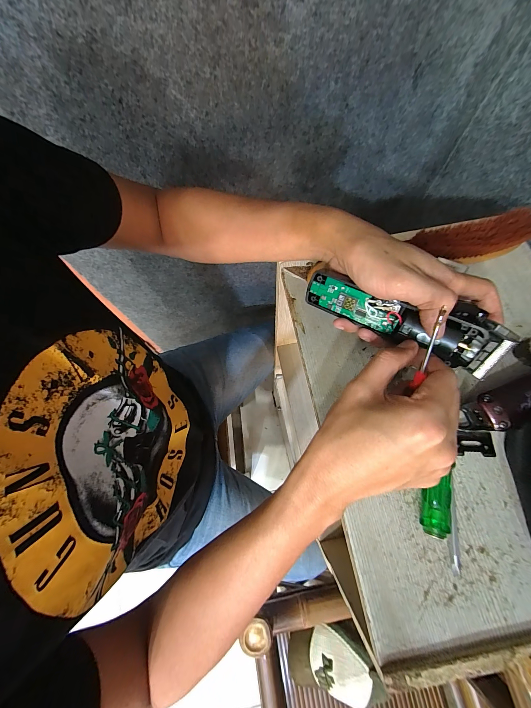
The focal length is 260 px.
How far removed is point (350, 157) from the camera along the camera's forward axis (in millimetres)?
459

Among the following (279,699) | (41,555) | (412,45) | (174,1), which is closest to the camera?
(41,555)

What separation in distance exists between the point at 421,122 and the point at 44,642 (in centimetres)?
75.2

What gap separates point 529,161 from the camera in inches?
13.02

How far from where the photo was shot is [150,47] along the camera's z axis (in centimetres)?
28.8

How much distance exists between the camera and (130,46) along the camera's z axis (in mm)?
284

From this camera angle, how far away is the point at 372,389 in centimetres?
20.3

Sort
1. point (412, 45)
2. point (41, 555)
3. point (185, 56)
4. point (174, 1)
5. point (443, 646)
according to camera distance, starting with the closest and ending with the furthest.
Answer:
point (41, 555)
point (443, 646)
point (174, 1)
point (185, 56)
point (412, 45)

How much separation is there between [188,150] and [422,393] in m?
0.456

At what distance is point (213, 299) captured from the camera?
776 mm

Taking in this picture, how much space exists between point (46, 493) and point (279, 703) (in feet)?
2.716

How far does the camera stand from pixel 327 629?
59.1cm

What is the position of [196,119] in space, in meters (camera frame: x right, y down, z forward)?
(-0.095, -0.321, 0.360)

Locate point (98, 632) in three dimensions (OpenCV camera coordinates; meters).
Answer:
(-0.152, 0.253, 0.241)

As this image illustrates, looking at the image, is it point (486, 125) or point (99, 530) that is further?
point (486, 125)

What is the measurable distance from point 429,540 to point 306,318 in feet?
0.767

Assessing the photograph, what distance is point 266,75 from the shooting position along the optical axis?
13.13 inches

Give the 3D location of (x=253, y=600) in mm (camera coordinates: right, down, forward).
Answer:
(-11, 208, 225)

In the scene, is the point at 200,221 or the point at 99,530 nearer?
the point at 99,530

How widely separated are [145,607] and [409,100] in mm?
746

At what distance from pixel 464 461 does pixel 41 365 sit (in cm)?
36.8

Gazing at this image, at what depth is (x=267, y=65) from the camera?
0.325 metres

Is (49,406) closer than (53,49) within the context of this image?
Yes
